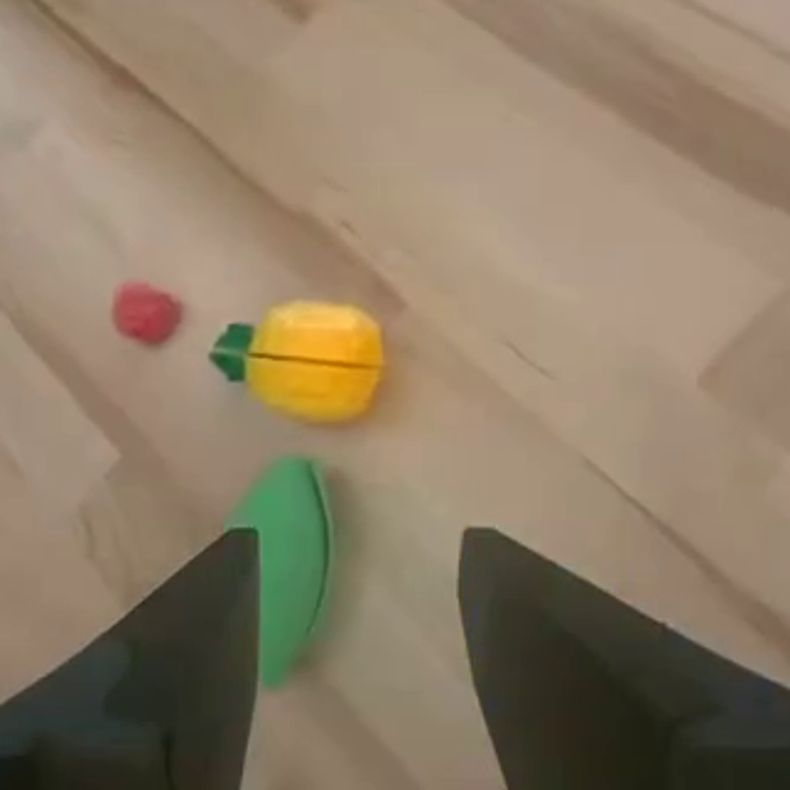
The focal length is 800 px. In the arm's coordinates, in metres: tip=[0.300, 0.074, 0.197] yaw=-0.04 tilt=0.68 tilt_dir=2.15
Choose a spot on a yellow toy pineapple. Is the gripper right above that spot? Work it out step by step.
Yellow toy pineapple: at (305, 361)
Spot straight below the gripper: (566, 558)
Gap right in the image ~ -0.085 m
Gap up in the image ~ 0.074 m
Image right, in the arm's axes = (cos(yaw), sin(yaw)) = (cos(-0.04), sin(-0.04)) = (0.999, -0.040)
Image up, in the arm's axes = (-sin(yaw), cos(yaw)) = (0.040, 0.999)
Move = gap right * image right + gap up * image up = -0.085 * (0.999, -0.040) + 0.074 * (0.040, 0.999) = (-0.082, 0.077) m
Target = tip + move = (0.300, 0.074) + (-0.082, 0.077) = (0.218, 0.151) m
Length of the move = sqrt((-0.082)**2 + 0.077**2) = 0.112 m
Lined up (within 0.02 m)? 0.112 >= 0.02, so no
